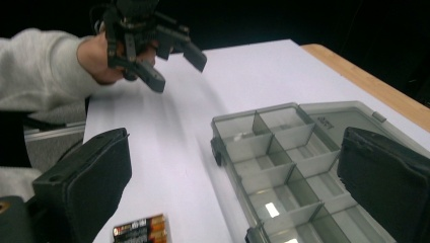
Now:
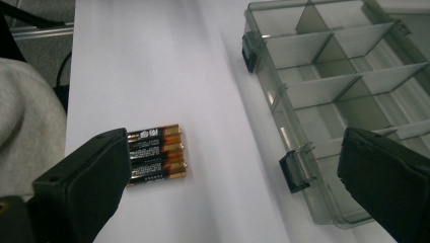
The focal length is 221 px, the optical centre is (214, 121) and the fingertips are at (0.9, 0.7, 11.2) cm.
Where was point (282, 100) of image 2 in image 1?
[240, 188]
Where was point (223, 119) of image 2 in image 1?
[199, 206]
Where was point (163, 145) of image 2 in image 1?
[150, 233]
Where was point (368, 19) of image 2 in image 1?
[302, 120]
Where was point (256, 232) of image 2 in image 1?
out of view
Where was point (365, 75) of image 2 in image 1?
[298, 163]
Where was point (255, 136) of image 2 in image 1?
[225, 218]
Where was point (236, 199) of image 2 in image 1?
out of view
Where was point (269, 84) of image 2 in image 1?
[232, 175]
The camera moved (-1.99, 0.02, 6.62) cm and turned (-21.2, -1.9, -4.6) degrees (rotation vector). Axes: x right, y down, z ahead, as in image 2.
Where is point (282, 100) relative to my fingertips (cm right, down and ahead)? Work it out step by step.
Match in image 1: (240, 188)
Lens distortion: small
With the camera's turn undone = (240, 188) rotated by (21.2, 1.9, 4.6) degrees = (244, 106)
Disparity in x = 244 - 282 = -38 px
Pixels from centre = 244 - 214 = 30 px
Depth = (focal length * move right - pixels from centre * move ahead) / disparity = (221 * (-1.99) - 30 * 6.62) / (-38) = (-439.79 - 198.6) / (-38) = -638.39 / (-38) = 16.8 cm
Right of the camera = (x - centre x) * depth / focal length = (282 - 214) * 16.8 / 221 = 5.2 cm
Down from the camera = (y - centre y) * depth / focal length = (100 - 121) * 16.8 / 221 = -1.6 cm
Offset = (right, down, depth) - fingertips = (5.2, -1.6, 16.8) - (0.9, 0.7, 11.2) = (4.3, -2.3, 5.6) cm
Between the fingers? no
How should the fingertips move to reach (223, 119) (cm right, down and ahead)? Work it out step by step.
Match in image 1: (199, 206)
Lens distortion: small
With the camera's turn undone = (199, 206) rotated by (21.2, 1.9, 4.6) degrees = (204, 119)
Disparity in x = 204 - 223 = -19 px
Pixels from centre = 204 - 214 = -10 px
Depth = (focal length * move right - pixels from centre * move ahead) / disparity = (221 * (-1.99) - (-10) * 6.62) / (-19) = (-439.79 - (-66.2)) / (-19) = -373.59 / (-19) = 19.7 cm
Right of the camera = (x - centre x) * depth / focal length = (223 - 214) * 19.7 / 221 = 0.8 cm
Down from the camera = (y - centre y) * depth / focal length = (119 - 121) * 19.7 / 221 = -0.2 cm
Offset = (right, down, depth) - fingertips = (0.8, -0.2, 19.7) - (0.9, 0.7, 11.2) = (-0.1, -0.9, 8.5) cm
Between the fingers? no
